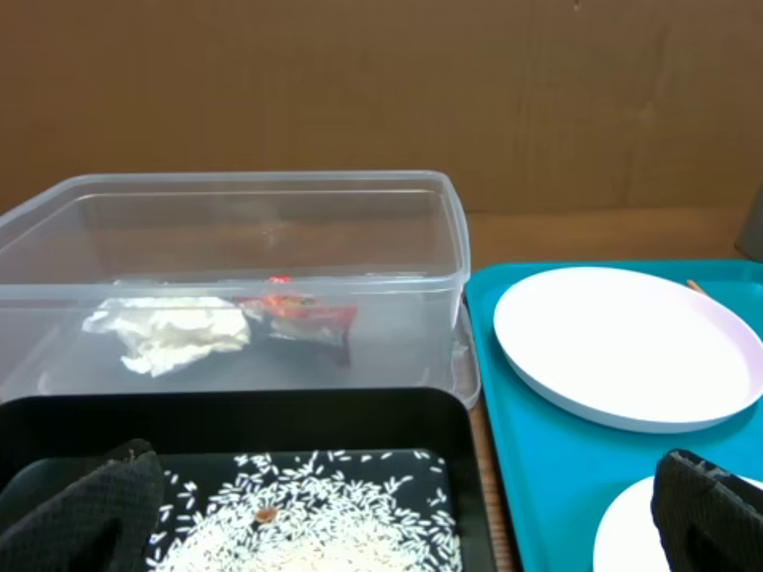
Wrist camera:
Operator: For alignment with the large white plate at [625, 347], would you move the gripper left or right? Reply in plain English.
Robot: From the hand's current position, the large white plate at [625, 347] is to the right.
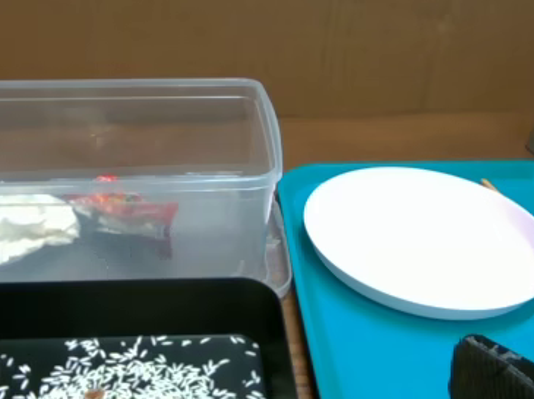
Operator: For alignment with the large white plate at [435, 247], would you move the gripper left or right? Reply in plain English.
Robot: From the hand's current position, the large white plate at [435, 247] is to the right.
